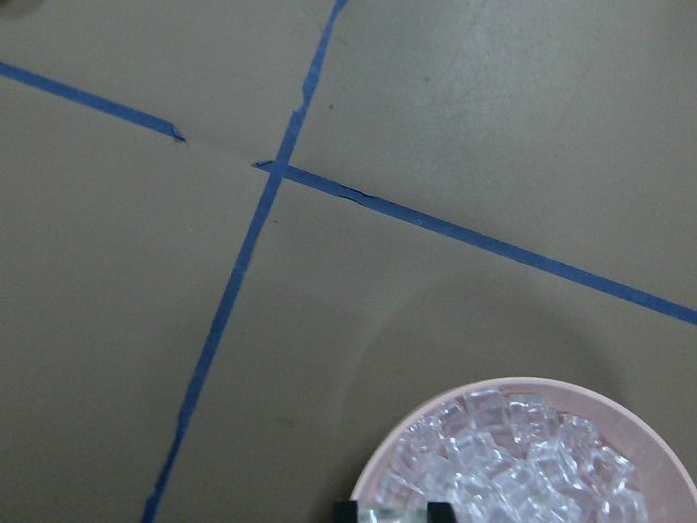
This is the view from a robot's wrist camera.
Point 241,92 has a depth from the camera of 38.2 cm.
Checking point 533,446 against point 477,118, the farther from the camera turns out to be point 477,118.
Seen from the camera, point 216,248 lies at a depth of 37.5 cm.
Point 24,73 lies at roughly 38.3 cm from the camera.
The depth of point 379,150 is 37.9 cm.
The estimated depth of point 108,374 from the camera is 36.9 cm.
Taking depth into account, point 216,248 and point 241,92 are 12.1 cm apart.
